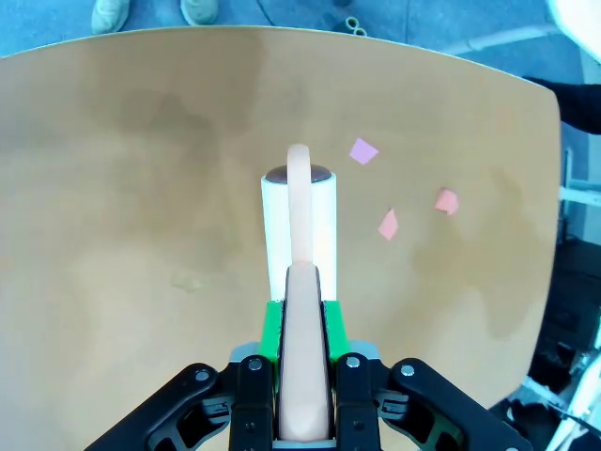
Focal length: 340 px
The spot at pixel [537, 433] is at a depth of 1400mm.
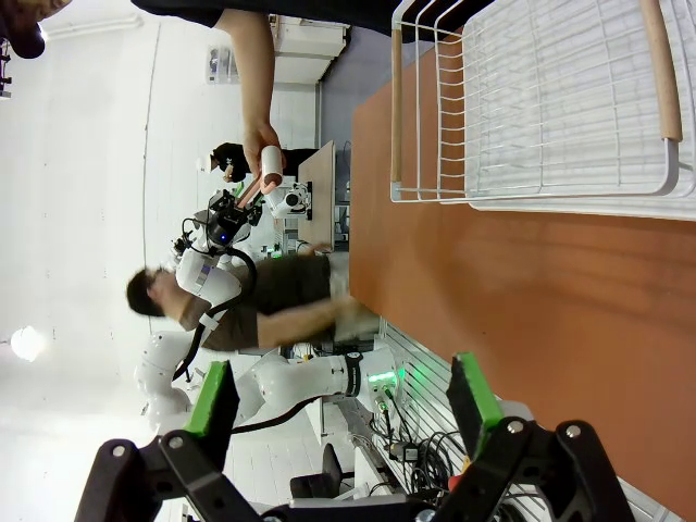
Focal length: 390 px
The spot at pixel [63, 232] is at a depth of 2817mm.
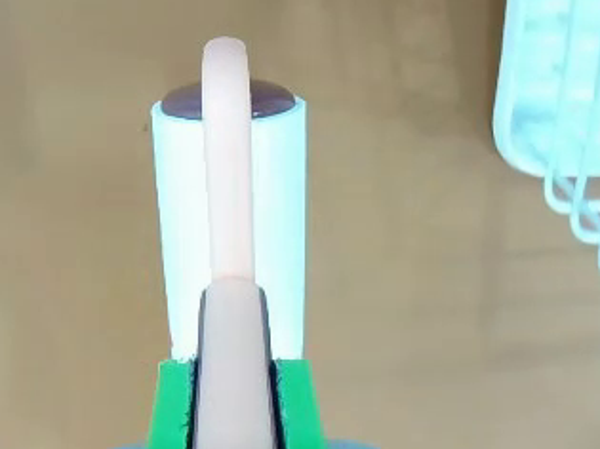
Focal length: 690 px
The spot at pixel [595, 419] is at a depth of 452mm.
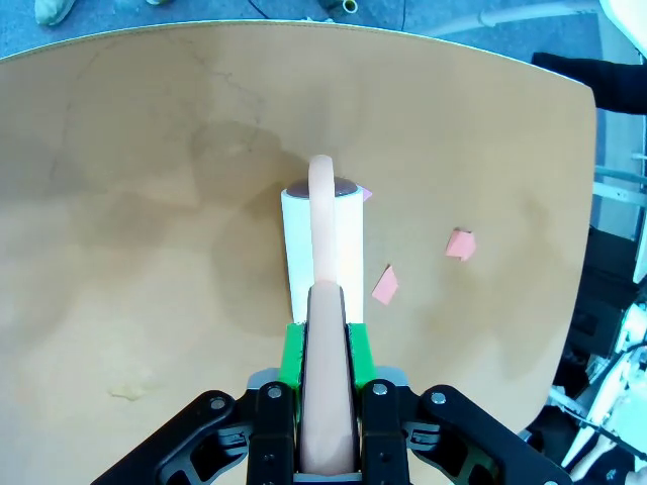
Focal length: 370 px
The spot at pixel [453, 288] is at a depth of 331mm.
